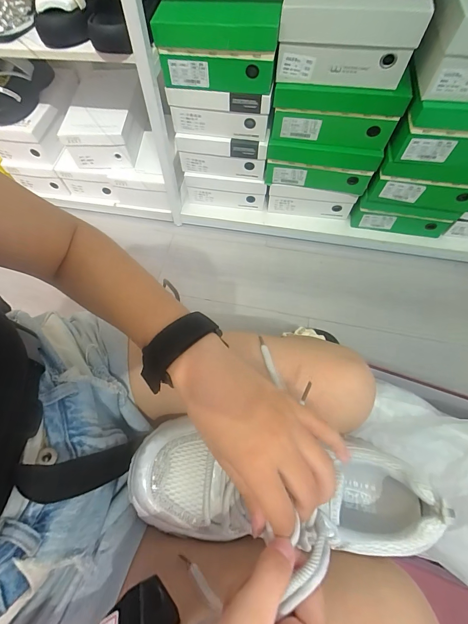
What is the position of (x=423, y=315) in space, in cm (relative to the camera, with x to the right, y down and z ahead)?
(46.4, -0.2, 83.0)

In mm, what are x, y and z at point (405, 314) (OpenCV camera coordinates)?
(424, -5, 835)

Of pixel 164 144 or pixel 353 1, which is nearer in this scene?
pixel 353 1

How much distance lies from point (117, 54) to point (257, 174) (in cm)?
39.0

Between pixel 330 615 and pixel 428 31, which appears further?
pixel 428 31

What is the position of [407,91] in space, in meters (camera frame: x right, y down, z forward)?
(0.308, -0.400, 0.547)

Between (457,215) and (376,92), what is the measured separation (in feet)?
1.188

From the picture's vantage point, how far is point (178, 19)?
465 millimetres

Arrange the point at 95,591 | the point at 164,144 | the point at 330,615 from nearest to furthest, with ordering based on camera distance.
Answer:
the point at 330,615, the point at 95,591, the point at 164,144

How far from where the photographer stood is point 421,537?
0.841 feet

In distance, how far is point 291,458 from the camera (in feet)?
0.696

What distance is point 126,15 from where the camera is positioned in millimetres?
433

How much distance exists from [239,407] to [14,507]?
0.198m

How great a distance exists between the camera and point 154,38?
0.506 m

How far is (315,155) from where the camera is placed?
26.84 inches

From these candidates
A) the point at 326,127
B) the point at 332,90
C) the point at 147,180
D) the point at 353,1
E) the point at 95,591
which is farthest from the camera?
the point at 147,180

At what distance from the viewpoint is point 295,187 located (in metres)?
0.779

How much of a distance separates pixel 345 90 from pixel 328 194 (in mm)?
255

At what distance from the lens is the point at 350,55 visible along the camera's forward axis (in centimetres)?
51.1

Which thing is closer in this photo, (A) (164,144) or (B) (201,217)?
(A) (164,144)

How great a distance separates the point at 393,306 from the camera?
0.842 meters

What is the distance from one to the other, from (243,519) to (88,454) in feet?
0.455

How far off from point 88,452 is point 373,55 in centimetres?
70.0
